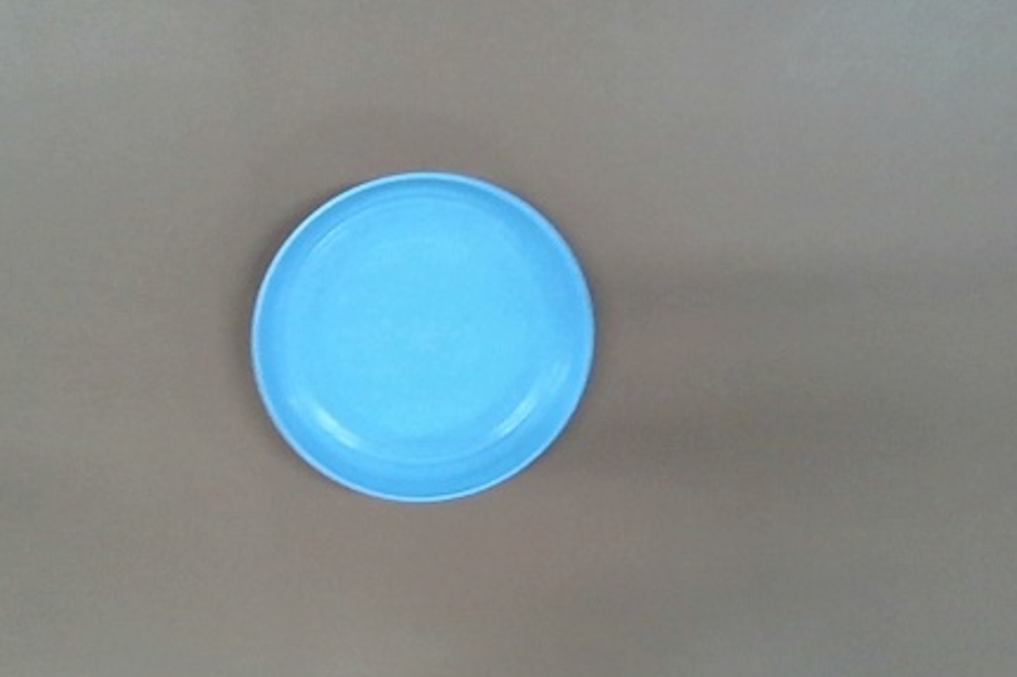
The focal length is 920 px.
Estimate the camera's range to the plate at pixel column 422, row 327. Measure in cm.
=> 54.7 cm
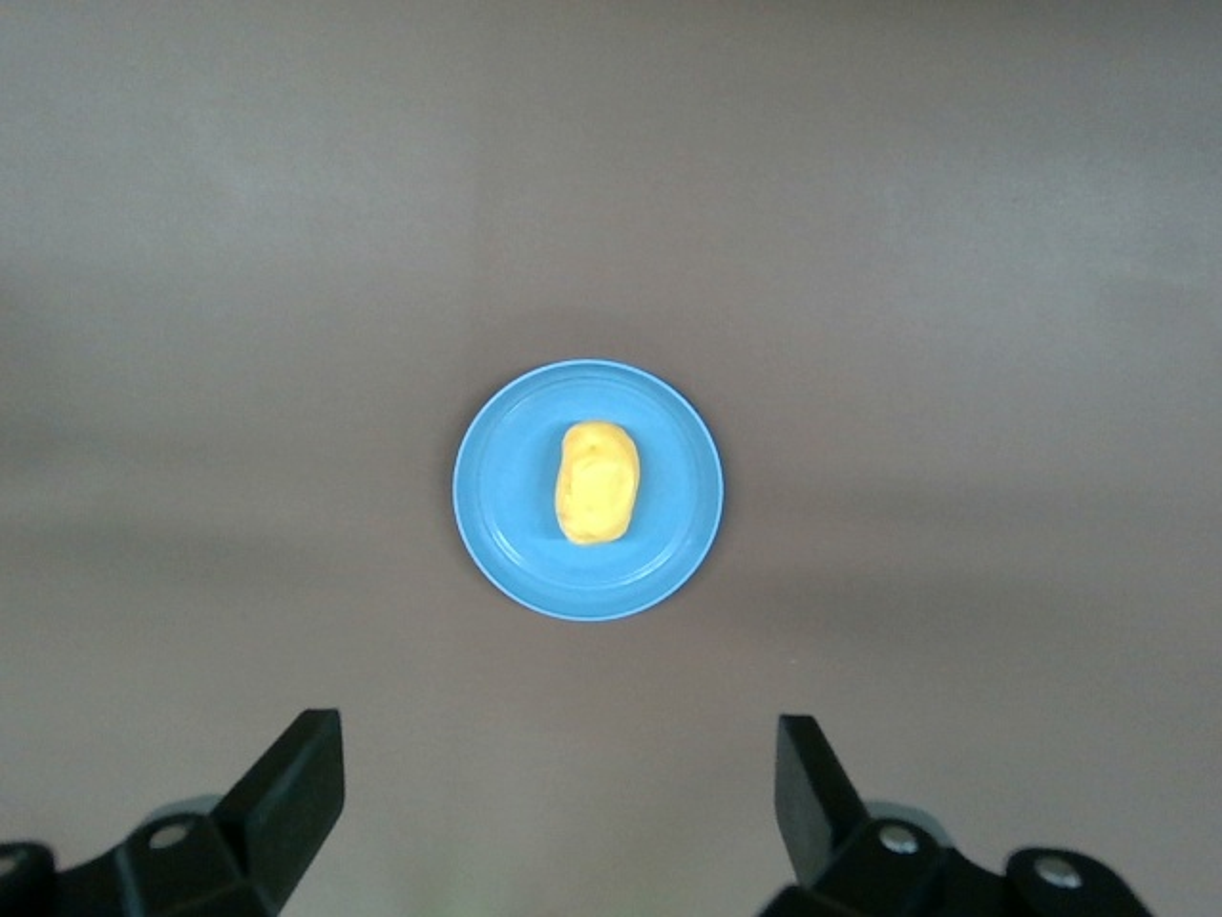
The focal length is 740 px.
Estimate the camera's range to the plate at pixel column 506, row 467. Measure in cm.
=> 55.5 cm
